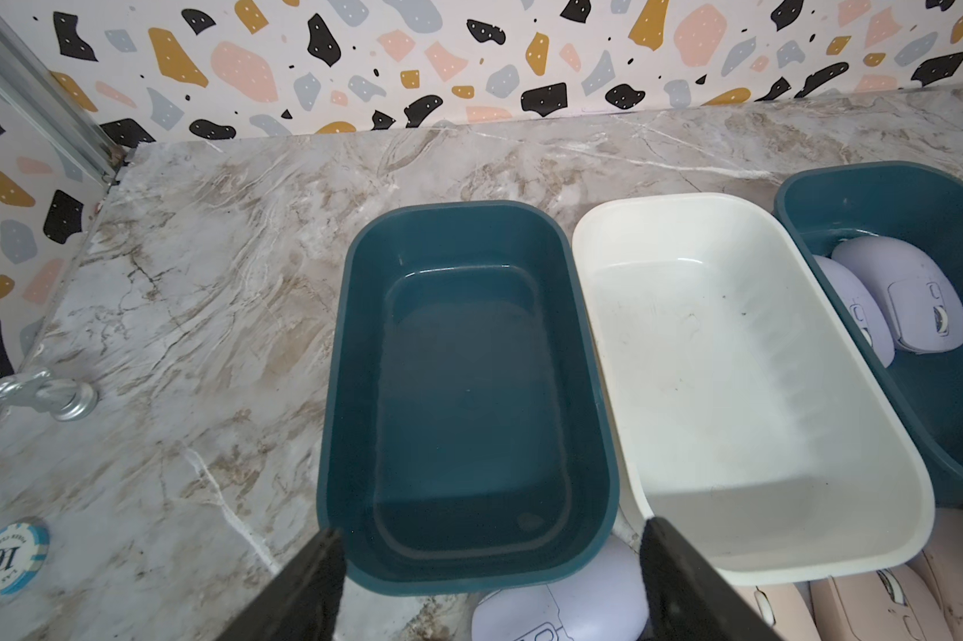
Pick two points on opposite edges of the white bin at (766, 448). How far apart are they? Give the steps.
Actual size: about 24.5 cm
Edge pixels: (719, 194), (792, 581)
Size in pixels = sqrt((792 - 719)^2 + (581 - 194)^2) = 394 px
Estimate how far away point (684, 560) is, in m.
0.08
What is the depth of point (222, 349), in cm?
32.1
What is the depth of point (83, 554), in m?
0.25
